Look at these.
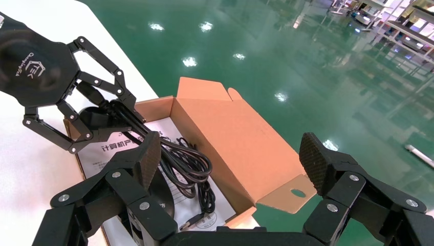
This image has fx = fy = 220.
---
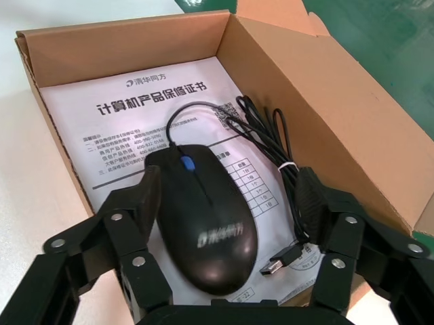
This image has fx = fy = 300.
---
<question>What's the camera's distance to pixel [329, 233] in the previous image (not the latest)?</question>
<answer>2.7 inches.</answer>
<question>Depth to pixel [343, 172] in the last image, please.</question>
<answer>8.8 inches.</answer>
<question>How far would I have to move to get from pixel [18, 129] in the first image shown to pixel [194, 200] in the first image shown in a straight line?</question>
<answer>It's about 11.3 inches.</answer>
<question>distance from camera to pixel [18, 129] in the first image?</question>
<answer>Estimated at 13.1 inches.</answer>
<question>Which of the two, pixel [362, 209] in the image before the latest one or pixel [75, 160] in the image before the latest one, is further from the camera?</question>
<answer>Pixel [75, 160] in the image before the latest one, I'd say.</answer>
